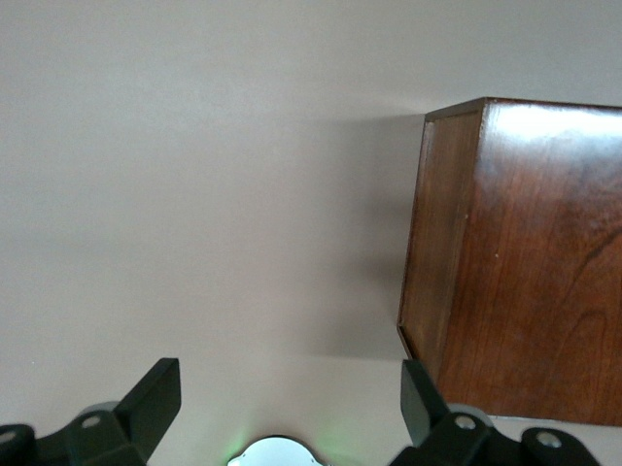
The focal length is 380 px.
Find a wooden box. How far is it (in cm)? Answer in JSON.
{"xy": [510, 308], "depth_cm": 39.5}
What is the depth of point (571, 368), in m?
0.411
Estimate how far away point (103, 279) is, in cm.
62.3
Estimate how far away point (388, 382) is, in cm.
66.0
